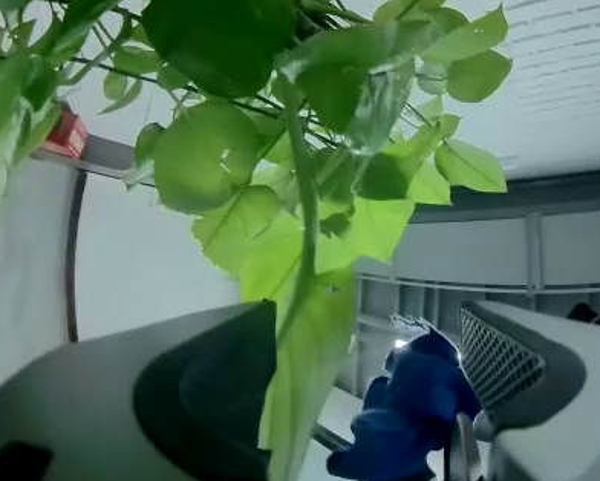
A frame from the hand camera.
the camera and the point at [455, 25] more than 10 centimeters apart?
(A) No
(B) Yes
(B) Yes

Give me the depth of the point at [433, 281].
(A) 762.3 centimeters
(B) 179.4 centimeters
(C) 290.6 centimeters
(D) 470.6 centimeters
(B) 179.4 centimeters

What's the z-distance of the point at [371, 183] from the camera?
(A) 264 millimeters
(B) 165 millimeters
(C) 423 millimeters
(A) 264 millimeters

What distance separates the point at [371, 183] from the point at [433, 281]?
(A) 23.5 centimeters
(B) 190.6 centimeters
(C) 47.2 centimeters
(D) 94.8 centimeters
(B) 190.6 centimeters

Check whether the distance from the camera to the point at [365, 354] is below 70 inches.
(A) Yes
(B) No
(B) No

